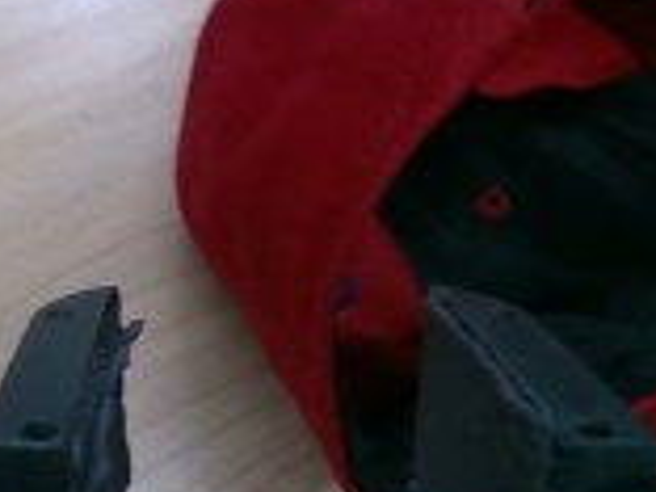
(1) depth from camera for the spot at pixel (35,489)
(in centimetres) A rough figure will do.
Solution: I'd estimate 7 centimetres.
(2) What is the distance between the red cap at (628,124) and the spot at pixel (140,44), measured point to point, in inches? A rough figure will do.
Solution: Somewhere around 5 inches.
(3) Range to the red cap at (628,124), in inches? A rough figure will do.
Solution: Around 9 inches.
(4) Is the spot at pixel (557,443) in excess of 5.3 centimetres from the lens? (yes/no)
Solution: yes
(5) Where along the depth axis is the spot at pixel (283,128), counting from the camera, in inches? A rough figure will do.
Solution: Its depth is about 6 inches.
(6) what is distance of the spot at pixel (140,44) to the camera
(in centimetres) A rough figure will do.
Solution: Somewhere near 25 centimetres.
